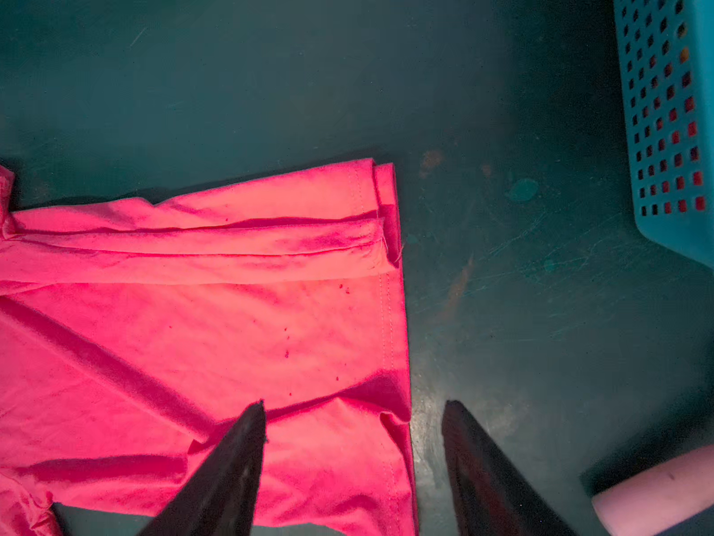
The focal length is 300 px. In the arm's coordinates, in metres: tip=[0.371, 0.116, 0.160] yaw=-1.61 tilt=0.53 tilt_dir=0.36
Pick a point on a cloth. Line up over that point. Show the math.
Cloth: pixel (110, 322)
Where the gripper would land: (384, 326)
Error right in the image ≈ -0.263 m
Error up in the image ≈ -0.007 m
Image right, in the arm's axes = (cos(yaw), sin(yaw)) = (cos(-1.61), sin(-1.61)) = (-0.039, -0.999)
Image up, in the arm's axes = (-sin(yaw), cos(yaw)) = (0.999, -0.039)
Move = error right × image right + error up × image up = -0.263 × (-0.039, -0.999) + (-0.007) × (0.999, -0.039) = (0.003, 0.263) m
New position = tip + move = (0.371, 0.116) + (0.003, 0.263) = (0.374, 0.379) m
Distance to move = √(0.003² + 0.263²) = 0.263 m
Lined up to begin with (within 0.02 m)? 0.263 ≥ 0.02, so no
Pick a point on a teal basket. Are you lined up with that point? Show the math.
Teal basket: pixel (693, 183)
Where the gripper would land: (384, 326)
Error right in the image ≈ 0.151 m
Error up in the image ≈ 0.083 m
Image right, in the arm's axes = (cos(yaw), sin(yaw)) = (cos(-1.61), sin(-1.61)) = (-0.039, -0.999)
Image up, in the arm's axes = (-sin(yaw), cos(yaw)) = (0.999, -0.039)
Move = error right × image right + error up × image up = 0.151 × (-0.039, -0.999) + 0.083 × (0.999, -0.039) = (0.077, -0.154) m
New position = tip + move = (0.371, 0.116) + (0.077, -0.154) = (0.448, -0.038) m
Distance to move = √(0.077² + (-0.154)²) = 0.172 m
Lined up (within 0.02 m)? 0.172 ≥ 0.02, so no
